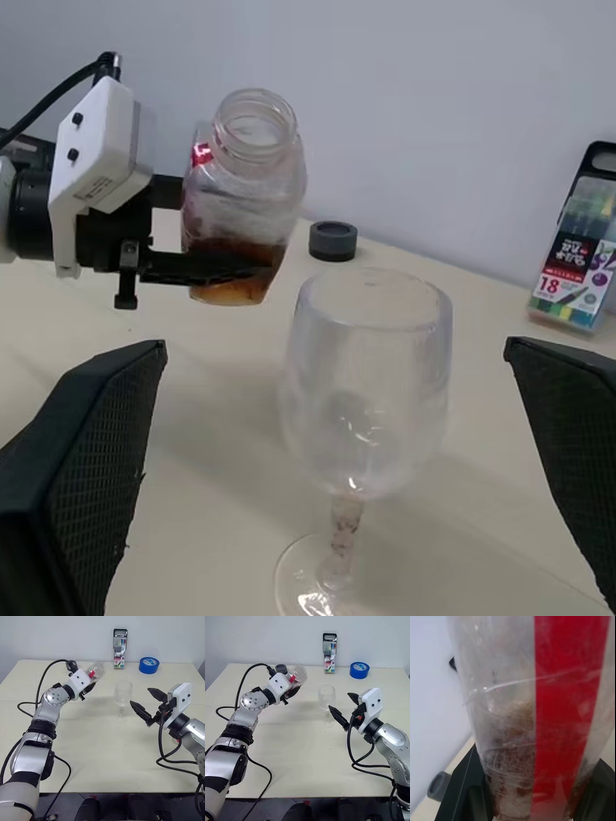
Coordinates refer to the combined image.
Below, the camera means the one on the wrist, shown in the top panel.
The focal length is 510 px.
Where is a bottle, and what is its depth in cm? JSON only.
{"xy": [242, 191], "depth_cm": 23.5}
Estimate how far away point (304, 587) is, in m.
0.265
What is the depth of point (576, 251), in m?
0.521
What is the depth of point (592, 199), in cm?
52.4
